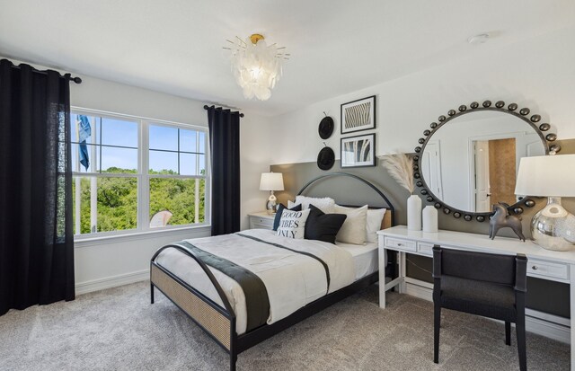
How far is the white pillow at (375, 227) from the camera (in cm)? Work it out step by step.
Edge pixels: (377, 208), (375, 242)
True size ~ 39.2 cm
Size in the image = sqrt((377 - 375)**2 + (242 - 208)**2) = 34 px
Focal length ~ 270 px
Depth = focal length * true size / size in the image = 270 * 39.2 / 34 = 311.3 cm
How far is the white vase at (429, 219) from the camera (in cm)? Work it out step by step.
Edge pixels: (430, 205), (430, 232)
True size ~ 26.6 cm
Size in the image = 232 - 205 = 27 px
Depth = focal length * true size / size in the image = 270 * 26.6 / 27 = 266.0 cm
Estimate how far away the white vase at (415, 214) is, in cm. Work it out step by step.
Edge pixels: (414, 194), (414, 230)
True size ~ 37.1 cm
Size in the image = 230 - 194 = 36 px
Depth = focal length * true size / size in the image = 270 * 37.1 / 36 = 278.2 cm
